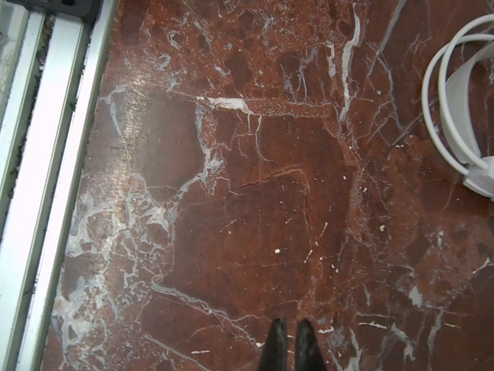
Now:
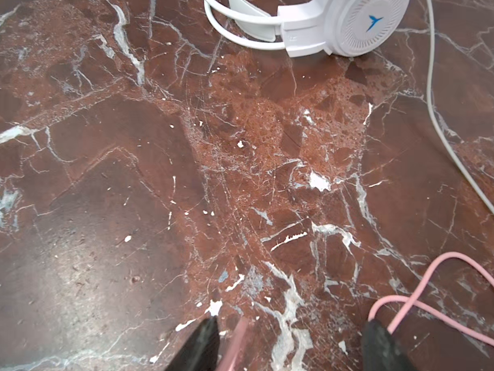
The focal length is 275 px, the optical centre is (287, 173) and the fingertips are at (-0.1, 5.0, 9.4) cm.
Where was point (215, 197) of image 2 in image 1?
[344, 259]
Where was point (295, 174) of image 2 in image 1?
[404, 279]
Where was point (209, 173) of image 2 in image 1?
[350, 237]
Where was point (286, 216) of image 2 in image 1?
[380, 307]
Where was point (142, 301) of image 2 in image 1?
[267, 302]
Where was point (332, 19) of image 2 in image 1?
out of view
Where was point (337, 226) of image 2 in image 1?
[407, 337]
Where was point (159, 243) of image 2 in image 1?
[294, 269]
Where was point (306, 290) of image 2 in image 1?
[364, 365]
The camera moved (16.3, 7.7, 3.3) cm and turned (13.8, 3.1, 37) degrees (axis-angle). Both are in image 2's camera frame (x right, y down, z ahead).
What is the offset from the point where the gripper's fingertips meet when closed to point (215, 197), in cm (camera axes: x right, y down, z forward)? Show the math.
In image 1: (344, 259)
Lens distortion: small
Without the rotation = (344, 259) rotated by (-13.8, -3.1, -37) degrees = (399, 279)
Shift in x = 399 - 215 = 184 px
Pixels from centre = 399 - 287 = 112 px
Depth = (focal length * move right - pixels from centre * move ahead) / shift = (275 * 16.3 - 112 * 3.3) / 184 = (4482.5 - 369.6) / 184 = 4112.9 / 184 = 22.4 cm
Right of the camera: about -5.8 cm
Down from the camera: about 1.8 cm
Offset = (right, down, depth) - fingertips = (-5.8, 1.8, 22.4) - (-0.1, 5.0, 9.4) = (-5.7, -3.2, 13.0) cm
Between the fingers? no
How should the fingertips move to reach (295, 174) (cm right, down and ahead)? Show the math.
In image 1: (404, 279)
Lens distortion: small
Without the rotation = (404, 279) rotated by (-13.8, -3.1, -37) degrees = (461, 256)
Shift in x = 461 - 295 = 166 px
Pixels from centre = 461 - 287 = 174 px
Depth = (focal length * move right - pixels from centre * move ahead) / shift = (275 * 16.3 - 174 * 3.3) / 166 = (4482.5 - 574.2) / 166 = 3908.3 / 166 = 23.5 cm
Right of the camera = (x - centre x) * depth / focal length = (295 - 287) * 23.5 / 275 = 0.7 cm
Down from the camera = (y - centre y) * depth / focal length = (174 - 173) * 23.5 / 275 = 0.1 cm
Offset = (right, down, depth) - fingertips = (0.7, 0.1, 23.5) - (-0.1, 5.0, 9.4) = (0.8, -4.9, 14.1) cm
Between the fingers? no
